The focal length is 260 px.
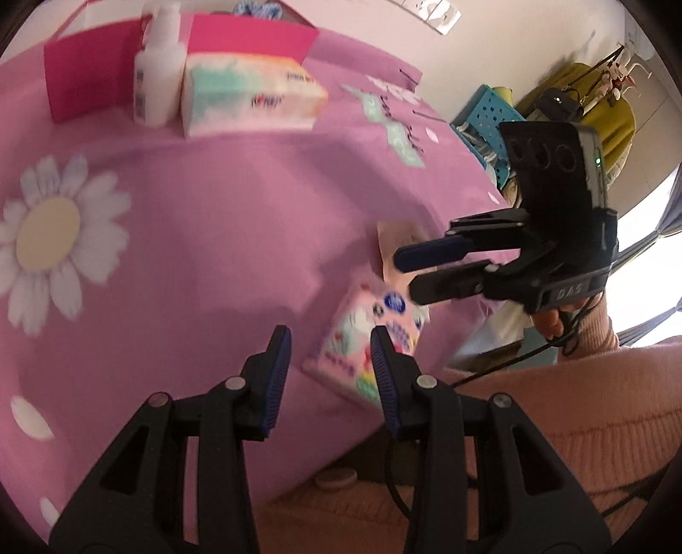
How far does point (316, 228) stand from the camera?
0.194m

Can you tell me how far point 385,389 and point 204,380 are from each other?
94mm

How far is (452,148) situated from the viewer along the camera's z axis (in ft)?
1.370

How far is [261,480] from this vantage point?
101mm

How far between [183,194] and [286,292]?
99mm

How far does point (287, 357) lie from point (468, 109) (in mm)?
1003

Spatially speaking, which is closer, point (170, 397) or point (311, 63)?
point (170, 397)

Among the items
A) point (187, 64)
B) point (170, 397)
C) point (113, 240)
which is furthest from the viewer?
point (187, 64)

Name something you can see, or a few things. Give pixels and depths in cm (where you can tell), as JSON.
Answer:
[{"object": "small tissue pack", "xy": [353, 338], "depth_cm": 13.8}, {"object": "red box", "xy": [90, 72]}, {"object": "big tissue pack", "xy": [252, 98], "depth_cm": 16.7}, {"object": "white bottle", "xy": [158, 76], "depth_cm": 12.5}, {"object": "pink bed", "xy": [205, 238], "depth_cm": 15.1}]

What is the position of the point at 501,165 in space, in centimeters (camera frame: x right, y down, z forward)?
(73.5, -43.8, 88.8)

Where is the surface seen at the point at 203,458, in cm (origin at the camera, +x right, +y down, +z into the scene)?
(-3.1, 4.7, 4.6)

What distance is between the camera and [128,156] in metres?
0.142

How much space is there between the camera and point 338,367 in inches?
5.04

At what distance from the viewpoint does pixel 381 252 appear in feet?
0.664

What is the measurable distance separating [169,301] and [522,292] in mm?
185

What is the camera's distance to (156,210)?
142 mm

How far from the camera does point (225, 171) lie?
0.179 m

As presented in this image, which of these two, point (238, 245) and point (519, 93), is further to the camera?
point (519, 93)
